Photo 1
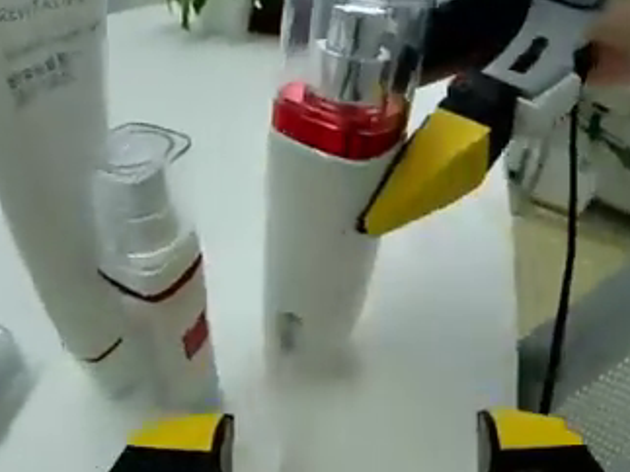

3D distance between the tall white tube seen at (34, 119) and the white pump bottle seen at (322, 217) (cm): 9.5
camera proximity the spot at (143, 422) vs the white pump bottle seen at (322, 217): white pump bottle seen at (322, 217)
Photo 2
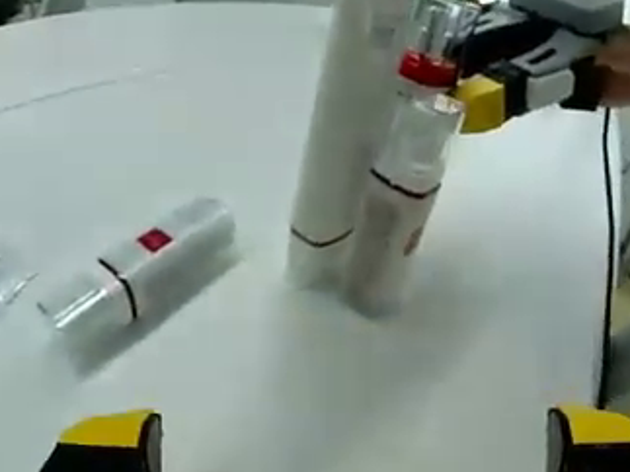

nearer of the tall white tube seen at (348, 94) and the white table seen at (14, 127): tall white tube
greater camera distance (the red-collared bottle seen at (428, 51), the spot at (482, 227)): spot at (482, 227)
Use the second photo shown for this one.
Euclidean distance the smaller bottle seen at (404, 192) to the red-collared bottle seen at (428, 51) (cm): 8.1
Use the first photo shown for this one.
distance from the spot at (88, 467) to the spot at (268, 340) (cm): 11.2
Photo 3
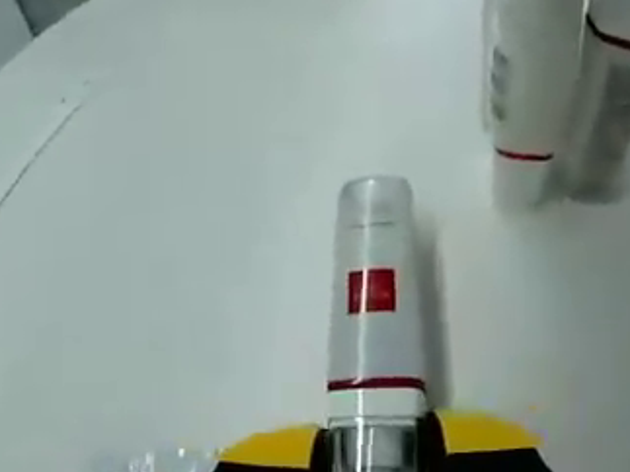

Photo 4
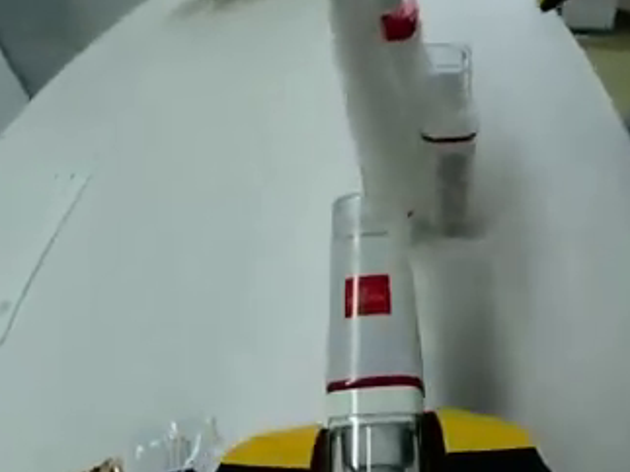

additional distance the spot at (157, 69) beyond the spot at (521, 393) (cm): 45.2
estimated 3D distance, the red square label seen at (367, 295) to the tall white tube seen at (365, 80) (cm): 9.4
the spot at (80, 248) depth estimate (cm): 37.3
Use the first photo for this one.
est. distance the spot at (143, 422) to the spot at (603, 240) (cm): 226.8
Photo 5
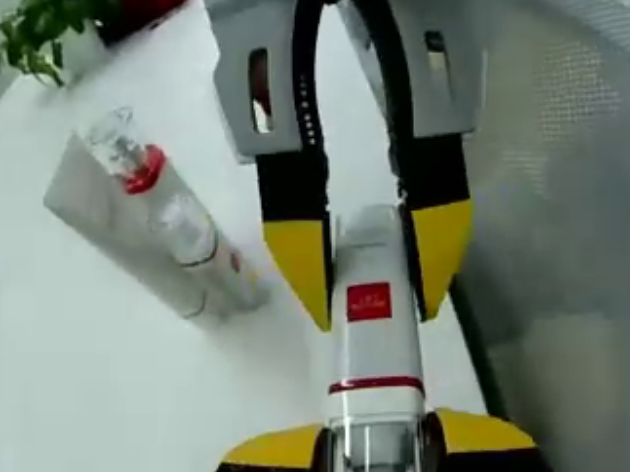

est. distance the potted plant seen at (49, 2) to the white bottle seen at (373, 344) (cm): 96.4
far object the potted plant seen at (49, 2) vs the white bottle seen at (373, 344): potted plant
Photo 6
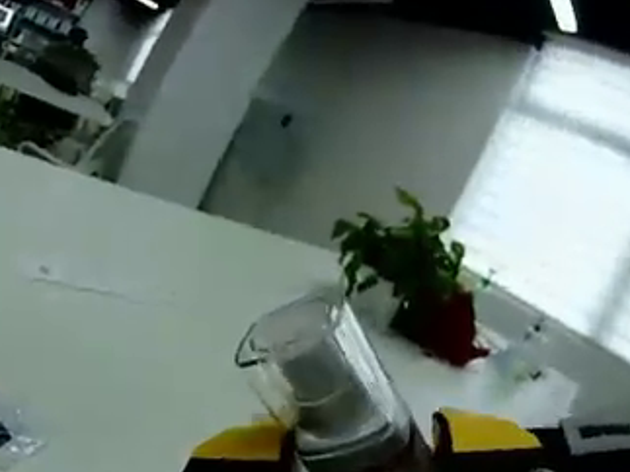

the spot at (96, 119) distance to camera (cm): 213.7
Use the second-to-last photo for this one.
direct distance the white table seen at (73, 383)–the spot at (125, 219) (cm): 22.7
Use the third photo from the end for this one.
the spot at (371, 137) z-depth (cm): 19.4
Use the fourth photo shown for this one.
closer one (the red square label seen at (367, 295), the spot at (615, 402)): red square label seen at (367, 295)
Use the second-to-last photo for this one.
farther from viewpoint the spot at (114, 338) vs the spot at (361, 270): spot at (114, 338)
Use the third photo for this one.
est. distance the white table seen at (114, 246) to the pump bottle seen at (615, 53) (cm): 24.8
